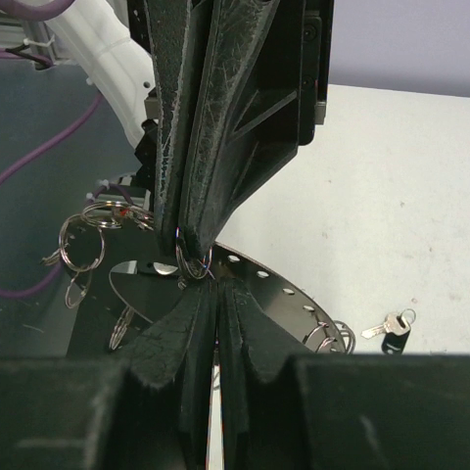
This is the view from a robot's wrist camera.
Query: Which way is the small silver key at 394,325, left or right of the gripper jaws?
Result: right
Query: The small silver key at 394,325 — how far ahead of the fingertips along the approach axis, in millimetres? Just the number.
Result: 140
